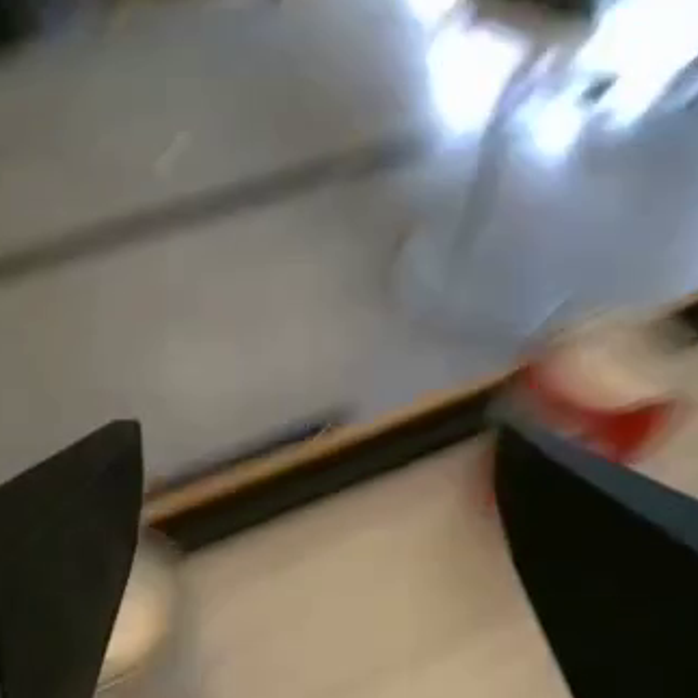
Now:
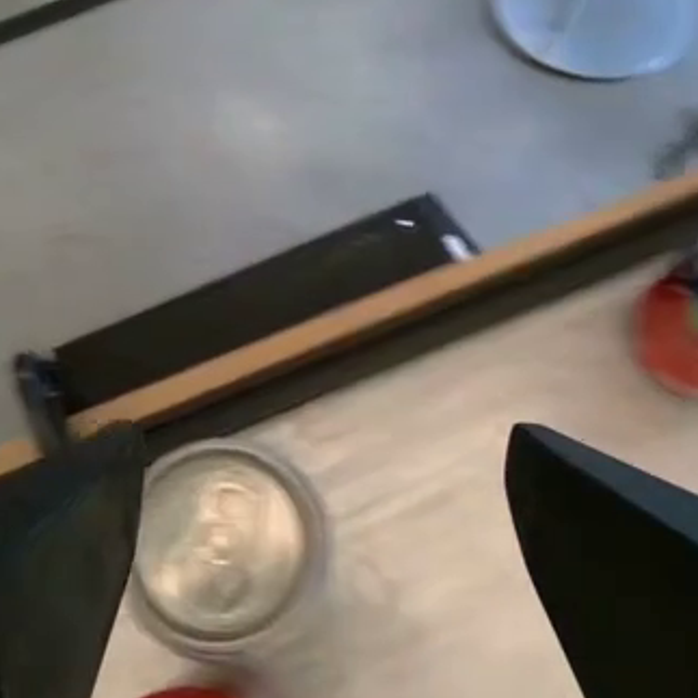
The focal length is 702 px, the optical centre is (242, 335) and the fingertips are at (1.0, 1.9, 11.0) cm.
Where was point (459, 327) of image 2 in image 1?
[350, 473]
